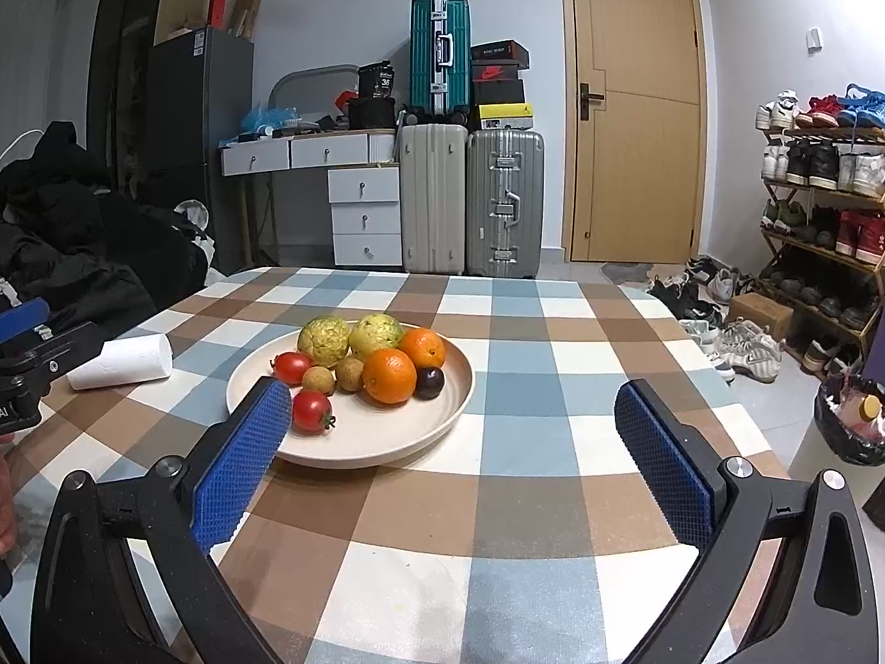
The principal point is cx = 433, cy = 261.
Estimate the camera-relative 3D coordinates of the fruits. Units: millimeters. Axes: x forward, y left, z up.
=> (285, 62, -62)
Estimate where the paper roll is relative to the camera in 3D, returning x, y, z in millimeters with axes x forward, y left, z up.
=> (263, 311, -79)
